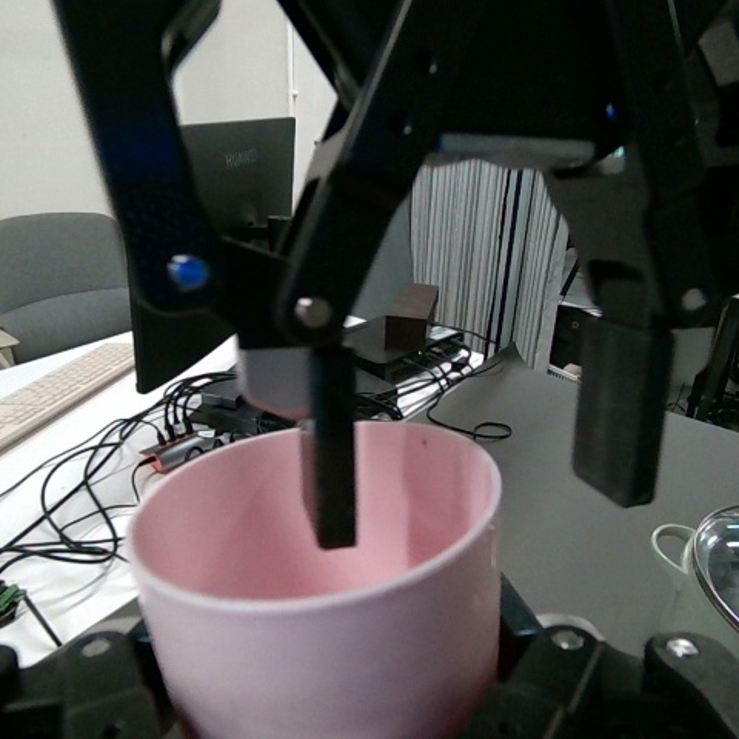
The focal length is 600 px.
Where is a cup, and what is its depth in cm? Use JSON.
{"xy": [336, 618], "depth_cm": 8.3}
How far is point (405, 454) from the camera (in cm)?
13.8
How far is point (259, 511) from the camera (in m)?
0.14
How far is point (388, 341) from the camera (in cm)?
118.0
